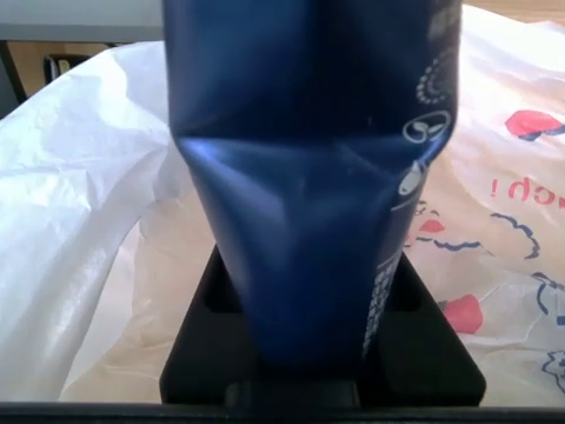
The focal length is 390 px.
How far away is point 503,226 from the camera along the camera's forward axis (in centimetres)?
19.8

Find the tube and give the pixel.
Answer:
(307,177)

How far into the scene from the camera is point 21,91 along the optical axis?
1.583ft

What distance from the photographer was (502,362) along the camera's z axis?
191 millimetres

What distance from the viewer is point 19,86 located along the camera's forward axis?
481 mm

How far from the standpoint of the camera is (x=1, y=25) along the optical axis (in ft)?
1.177

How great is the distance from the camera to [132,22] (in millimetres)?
324

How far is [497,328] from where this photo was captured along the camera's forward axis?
8.16 inches
